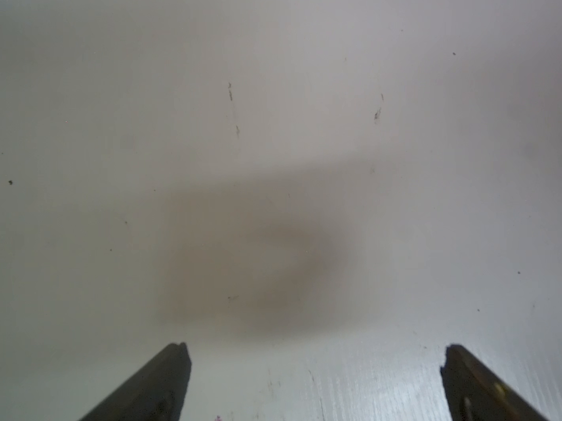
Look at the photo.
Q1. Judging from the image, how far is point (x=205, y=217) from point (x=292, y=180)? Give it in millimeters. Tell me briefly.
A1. It's about 57 millimetres.

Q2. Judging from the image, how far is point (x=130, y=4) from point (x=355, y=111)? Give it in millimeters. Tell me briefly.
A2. It's about 167 millimetres.

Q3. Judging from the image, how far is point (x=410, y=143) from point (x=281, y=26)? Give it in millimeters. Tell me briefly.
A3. It's about 115 millimetres.

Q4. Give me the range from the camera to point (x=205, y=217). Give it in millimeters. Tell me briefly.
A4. Its depth is about 168 millimetres.

